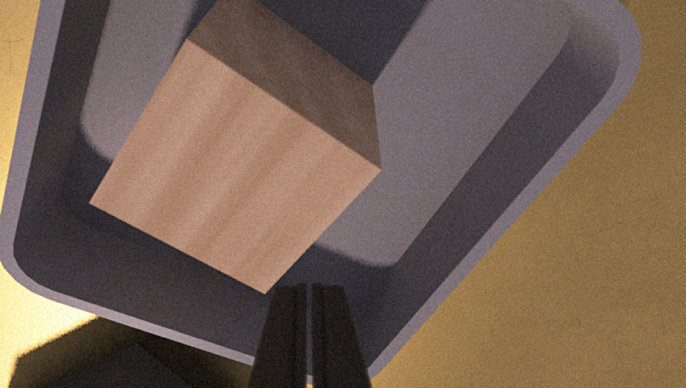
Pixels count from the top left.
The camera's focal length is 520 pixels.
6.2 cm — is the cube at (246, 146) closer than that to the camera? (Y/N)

N.

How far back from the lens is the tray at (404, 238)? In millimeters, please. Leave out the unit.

215

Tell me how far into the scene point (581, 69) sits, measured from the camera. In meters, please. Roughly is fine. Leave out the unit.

0.16

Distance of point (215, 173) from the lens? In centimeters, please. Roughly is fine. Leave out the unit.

13

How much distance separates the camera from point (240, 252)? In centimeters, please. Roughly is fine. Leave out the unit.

15

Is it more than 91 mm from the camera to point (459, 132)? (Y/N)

Y.

